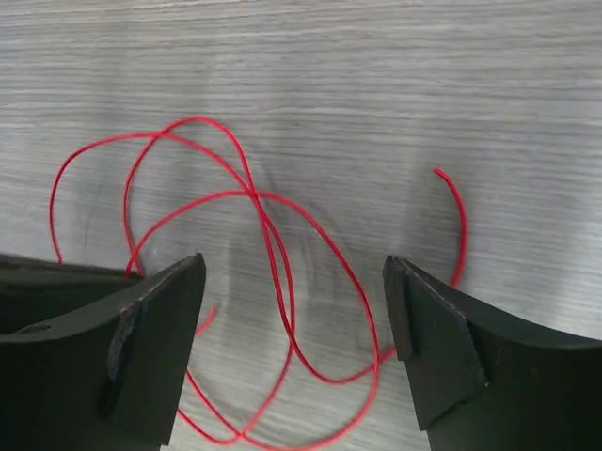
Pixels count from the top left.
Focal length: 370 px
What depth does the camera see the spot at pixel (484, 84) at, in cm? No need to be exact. I'd estimate 14 cm.
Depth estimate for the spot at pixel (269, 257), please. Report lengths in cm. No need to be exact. Estimated at 17 cm.
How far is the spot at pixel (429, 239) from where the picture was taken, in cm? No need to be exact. It's about 15 cm away.
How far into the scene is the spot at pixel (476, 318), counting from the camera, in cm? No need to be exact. 9 cm from the camera.
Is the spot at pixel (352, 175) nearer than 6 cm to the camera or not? No
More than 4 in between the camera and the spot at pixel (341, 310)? Yes
